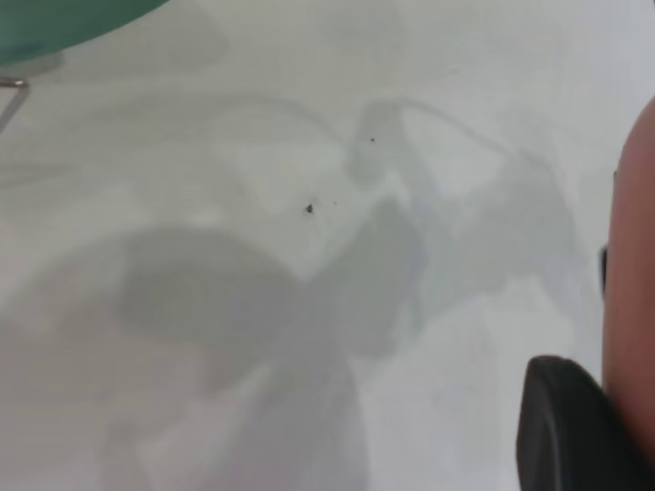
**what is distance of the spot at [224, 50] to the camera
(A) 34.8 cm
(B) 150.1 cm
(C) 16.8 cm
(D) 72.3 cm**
(A) 34.8 cm

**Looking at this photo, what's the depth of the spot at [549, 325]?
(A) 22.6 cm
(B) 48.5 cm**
(B) 48.5 cm

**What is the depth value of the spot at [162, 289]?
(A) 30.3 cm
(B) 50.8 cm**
(A) 30.3 cm

